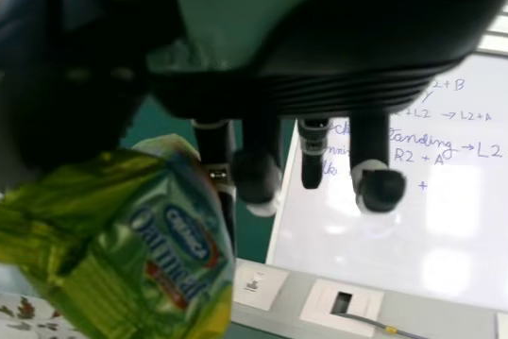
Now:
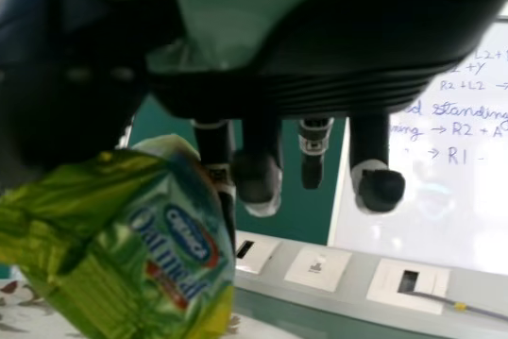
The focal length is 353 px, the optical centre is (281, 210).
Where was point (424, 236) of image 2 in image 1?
[360, 259]
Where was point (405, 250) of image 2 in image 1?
[341, 272]
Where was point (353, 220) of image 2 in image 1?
[292, 239]
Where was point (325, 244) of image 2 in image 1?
[263, 262]
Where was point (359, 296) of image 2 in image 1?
[292, 315]
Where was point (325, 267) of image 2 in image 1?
[261, 286]
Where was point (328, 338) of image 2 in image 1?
out of view
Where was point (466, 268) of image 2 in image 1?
[401, 292]
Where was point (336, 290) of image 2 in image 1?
[271, 309]
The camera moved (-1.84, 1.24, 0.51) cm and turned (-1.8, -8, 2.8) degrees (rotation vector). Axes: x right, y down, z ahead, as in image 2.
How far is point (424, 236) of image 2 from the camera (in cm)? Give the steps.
In image 1: (360, 259)
Lens distortion: too large to triangulate
Depth ≈ 55.0 cm
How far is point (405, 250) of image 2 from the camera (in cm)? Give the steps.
In image 1: (341, 272)
Lens distortion: small
Without the rotation = (341, 272) rotated by (1.8, 8, -2.8) degrees = (396, 258)
Disparity in x = 396 - 405 = -9 px, too small to triangulate
Depth ≈ 56.1 cm
